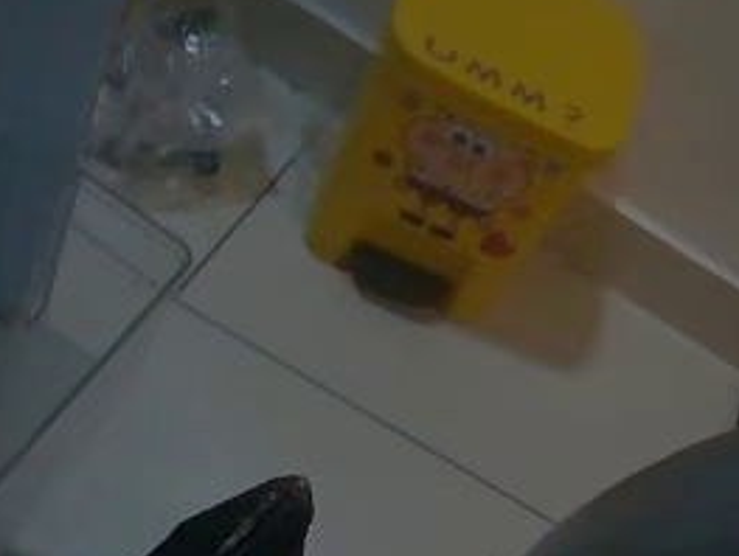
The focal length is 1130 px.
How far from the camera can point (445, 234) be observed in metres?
1.060

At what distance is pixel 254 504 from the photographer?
105mm

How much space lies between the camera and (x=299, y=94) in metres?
1.263

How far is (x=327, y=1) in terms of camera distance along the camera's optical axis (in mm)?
1219

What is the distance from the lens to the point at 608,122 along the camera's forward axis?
3.193 ft

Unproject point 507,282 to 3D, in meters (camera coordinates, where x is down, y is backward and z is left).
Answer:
(0.003, -1.088, -0.136)

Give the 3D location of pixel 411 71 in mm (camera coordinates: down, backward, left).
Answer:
(-168, -951, -39)

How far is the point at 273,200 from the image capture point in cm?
115.1

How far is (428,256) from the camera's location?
108.7cm

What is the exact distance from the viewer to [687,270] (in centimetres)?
117.4

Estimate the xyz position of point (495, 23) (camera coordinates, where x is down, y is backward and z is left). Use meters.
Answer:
(-0.221, -1.003, -0.114)

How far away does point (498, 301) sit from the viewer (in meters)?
1.156
